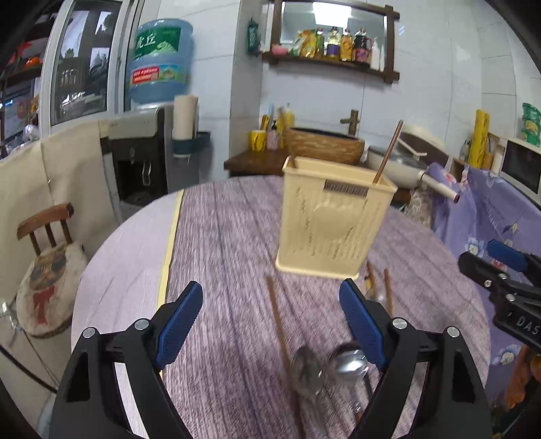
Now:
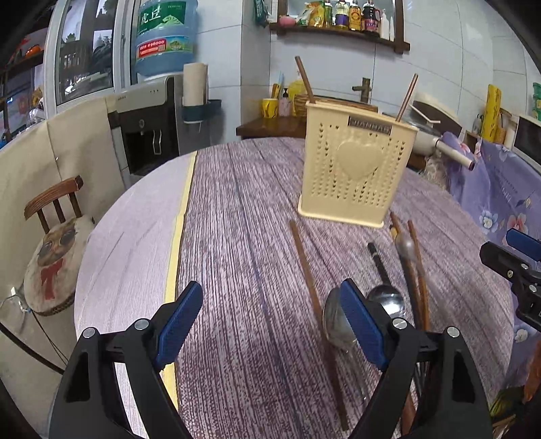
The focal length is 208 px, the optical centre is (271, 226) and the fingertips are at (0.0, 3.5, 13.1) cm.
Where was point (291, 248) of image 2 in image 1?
[266, 304]
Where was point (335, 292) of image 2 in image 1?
[302, 351]
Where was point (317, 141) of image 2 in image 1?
[294, 203]
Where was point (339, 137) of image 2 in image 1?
[316, 200]
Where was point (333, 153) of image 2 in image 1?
[309, 214]
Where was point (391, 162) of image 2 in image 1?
[366, 222]
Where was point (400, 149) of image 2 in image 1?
[376, 209]
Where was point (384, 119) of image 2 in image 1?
[361, 181]
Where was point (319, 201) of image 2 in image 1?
[295, 257]
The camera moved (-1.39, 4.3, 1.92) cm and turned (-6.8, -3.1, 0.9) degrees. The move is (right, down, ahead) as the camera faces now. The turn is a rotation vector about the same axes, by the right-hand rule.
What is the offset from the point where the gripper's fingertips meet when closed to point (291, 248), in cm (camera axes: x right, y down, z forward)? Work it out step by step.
Match in image 1: (266, 304)
Lens distortion: too large to triangulate
Depth by eye ≈ 24.2 cm
Right of the camera = (x − centre x) × depth ÷ focal length = (291 − 271) × 24.2 ÷ 208 = 2.3 cm
Down from the camera = (y − centre y) × depth ÷ focal length = (248 − 226) × 24.2 ÷ 208 = 2.6 cm
From the fingertips = (right, down, depth) − fingertips = (2.3, 2.6, 24.2) − (0.0, 3.5, 13.1) = (2.3, -0.9, 11.1) cm
Is that point where the fingertips would close? no
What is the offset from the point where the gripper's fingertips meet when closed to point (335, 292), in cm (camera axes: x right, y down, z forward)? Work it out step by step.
Match in image 1: (302, 351)
Lens distortion: too large to triangulate
Depth by eye ≈ 16.9 cm
Right of the camera ≈ 5.7 cm
Down from the camera ≈ 5.8 cm
From the fingertips = (right, down, depth) − fingertips = (5.7, 5.8, 16.9) − (0.0, 3.5, 13.1) = (5.7, 2.3, 3.8) cm
Is that point where the fingertips would close? no
